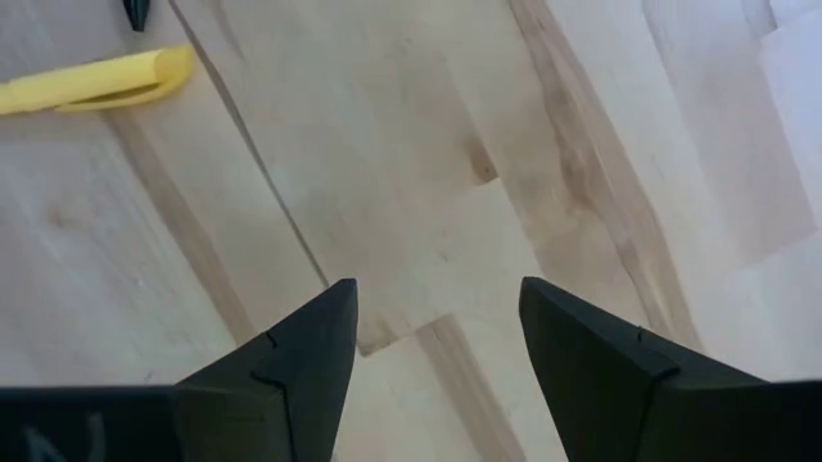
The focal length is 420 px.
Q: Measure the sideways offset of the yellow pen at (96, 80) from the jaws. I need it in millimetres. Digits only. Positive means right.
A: -124
